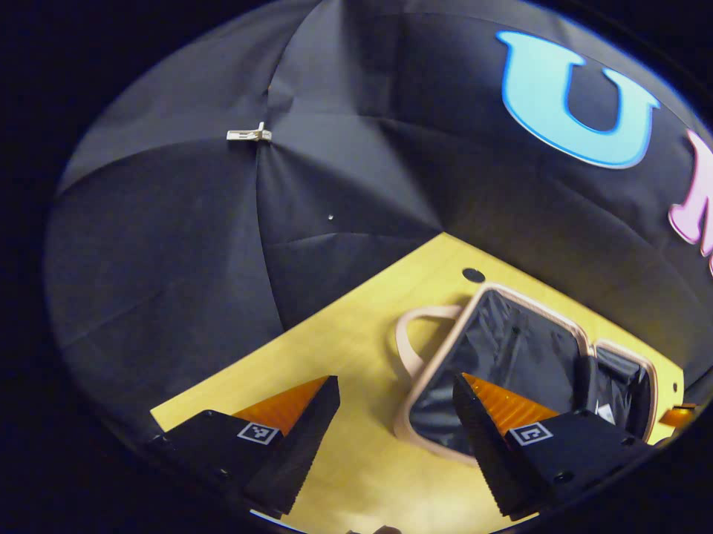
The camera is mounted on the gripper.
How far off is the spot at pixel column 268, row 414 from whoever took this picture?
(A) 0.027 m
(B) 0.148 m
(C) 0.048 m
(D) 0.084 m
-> D
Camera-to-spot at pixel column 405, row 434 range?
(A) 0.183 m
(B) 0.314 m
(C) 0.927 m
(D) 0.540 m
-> A
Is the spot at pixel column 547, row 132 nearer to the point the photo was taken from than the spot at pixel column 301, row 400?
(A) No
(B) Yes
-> A
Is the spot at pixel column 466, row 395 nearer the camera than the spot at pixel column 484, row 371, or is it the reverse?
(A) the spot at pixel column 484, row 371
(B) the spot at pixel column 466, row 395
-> B
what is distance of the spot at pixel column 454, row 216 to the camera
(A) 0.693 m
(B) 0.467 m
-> B
